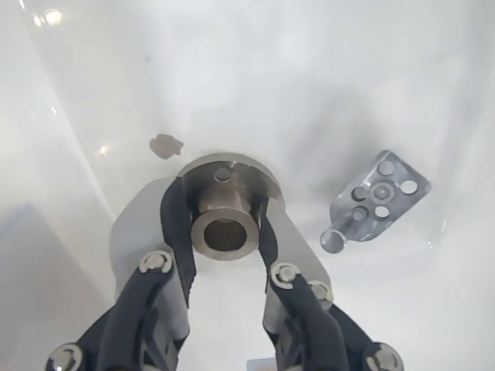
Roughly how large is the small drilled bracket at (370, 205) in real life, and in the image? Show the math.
True size ≈ 5.2 cm
Endpoints: (327, 250), (410, 166)
Size in pixels = √((410 - 327)² + (250 - 166)²) = 118 px
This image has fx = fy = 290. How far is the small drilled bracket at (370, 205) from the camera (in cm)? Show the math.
Distance from the camera = focal length · true size / size in pixels = 290 · 5.2 / 118 = 12.8 cm
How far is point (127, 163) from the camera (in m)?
0.122
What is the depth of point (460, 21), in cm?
8.9
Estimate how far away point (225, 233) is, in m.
0.128
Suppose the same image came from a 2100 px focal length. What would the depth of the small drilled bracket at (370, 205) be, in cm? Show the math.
Distance from the camera = focal length · true size / size in pixels = 2100 · 5.2 / 118 = 92.5 cm
